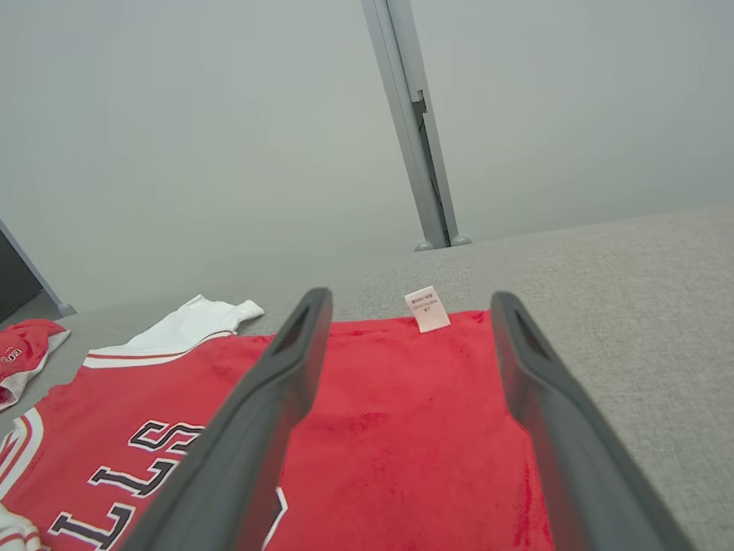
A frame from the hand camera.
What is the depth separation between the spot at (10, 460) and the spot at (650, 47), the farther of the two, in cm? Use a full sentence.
The spot at (650, 47) is more remote from the camera than the spot at (10, 460) by 18.7 centimetres.
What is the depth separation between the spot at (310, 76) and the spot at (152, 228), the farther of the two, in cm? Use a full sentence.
The spot at (152, 228) is more remote from the camera than the spot at (310, 76) by 25.3 centimetres.
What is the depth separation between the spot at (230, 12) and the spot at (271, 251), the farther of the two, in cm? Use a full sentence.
The spot at (271, 251) is more remote from the camera than the spot at (230, 12) by 21.7 centimetres.
